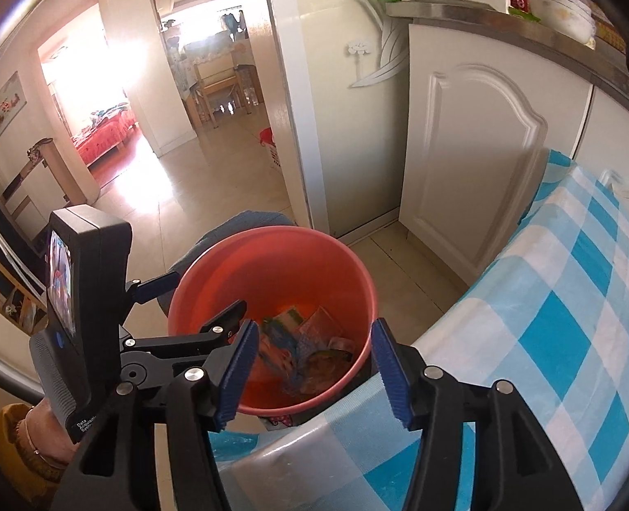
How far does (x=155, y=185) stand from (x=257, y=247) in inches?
69.60

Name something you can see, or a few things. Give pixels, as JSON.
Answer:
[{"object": "checked tablecloth", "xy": [562, 338]}]

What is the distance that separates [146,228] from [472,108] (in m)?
1.580

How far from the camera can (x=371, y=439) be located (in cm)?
9.2

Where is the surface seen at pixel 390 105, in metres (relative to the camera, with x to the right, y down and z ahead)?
(0.209, -0.416, 0.590)

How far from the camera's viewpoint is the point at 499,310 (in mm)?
119

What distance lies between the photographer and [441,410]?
5.6 cm

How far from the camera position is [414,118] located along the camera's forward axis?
0.519m

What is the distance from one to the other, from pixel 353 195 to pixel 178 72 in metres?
2.153

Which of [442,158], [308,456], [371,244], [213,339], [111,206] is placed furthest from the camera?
[111,206]

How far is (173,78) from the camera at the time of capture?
1.545m

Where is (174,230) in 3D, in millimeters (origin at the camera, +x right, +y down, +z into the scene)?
(-732, -132, 1176)

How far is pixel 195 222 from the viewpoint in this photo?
46.49 inches

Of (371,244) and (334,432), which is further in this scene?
(371,244)

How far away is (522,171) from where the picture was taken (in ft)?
1.100

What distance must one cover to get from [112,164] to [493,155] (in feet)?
12.160

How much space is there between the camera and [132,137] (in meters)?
2.887

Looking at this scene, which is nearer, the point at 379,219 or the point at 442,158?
the point at 442,158
